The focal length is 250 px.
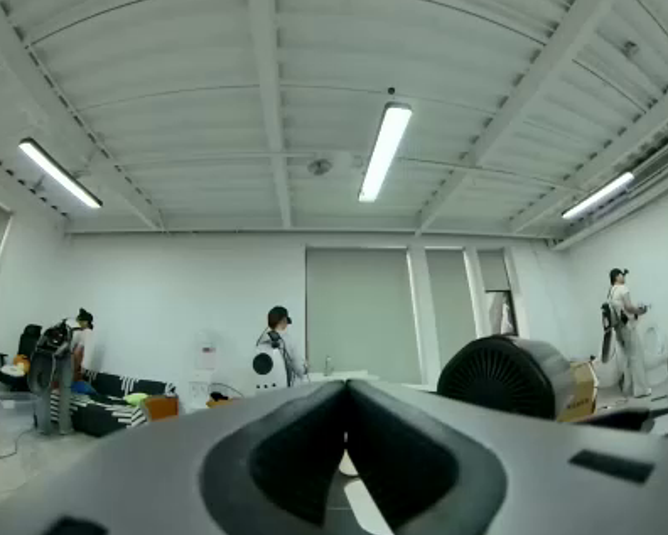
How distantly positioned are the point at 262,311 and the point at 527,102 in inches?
131.58

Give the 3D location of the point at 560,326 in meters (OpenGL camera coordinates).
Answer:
(3.876, -1.048, -3.422)

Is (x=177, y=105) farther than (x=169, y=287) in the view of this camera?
No

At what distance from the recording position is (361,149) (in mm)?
2155

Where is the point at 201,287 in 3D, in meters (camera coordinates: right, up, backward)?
(-1.688, -0.265, -3.046)

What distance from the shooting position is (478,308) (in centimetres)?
335.6

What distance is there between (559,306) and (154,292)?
6.302 metres

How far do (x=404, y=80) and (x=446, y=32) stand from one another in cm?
42.6

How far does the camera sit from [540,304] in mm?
3503

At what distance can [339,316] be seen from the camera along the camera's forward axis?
323.5 centimetres

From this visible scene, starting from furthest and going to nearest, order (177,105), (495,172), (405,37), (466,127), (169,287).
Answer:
(169,287) → (495,172) → (466,127) → (177,105) → (405,37)

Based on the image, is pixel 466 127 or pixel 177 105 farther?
pixel 466 127

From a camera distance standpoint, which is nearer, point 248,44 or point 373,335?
point 248,44

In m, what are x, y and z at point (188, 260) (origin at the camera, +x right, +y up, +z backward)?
(-1.935, 0.081, -3.124)

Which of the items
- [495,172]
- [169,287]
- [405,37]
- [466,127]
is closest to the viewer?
[405,37]

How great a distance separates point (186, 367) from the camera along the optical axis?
2733mm

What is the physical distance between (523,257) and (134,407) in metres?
5.741

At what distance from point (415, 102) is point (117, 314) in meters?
4.111

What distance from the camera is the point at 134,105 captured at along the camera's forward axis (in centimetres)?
146.5

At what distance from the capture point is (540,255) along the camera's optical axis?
3789 mm

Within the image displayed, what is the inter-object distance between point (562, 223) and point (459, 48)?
4095 millimetres

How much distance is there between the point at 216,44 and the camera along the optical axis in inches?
45.78

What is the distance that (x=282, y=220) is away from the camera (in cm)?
303.5
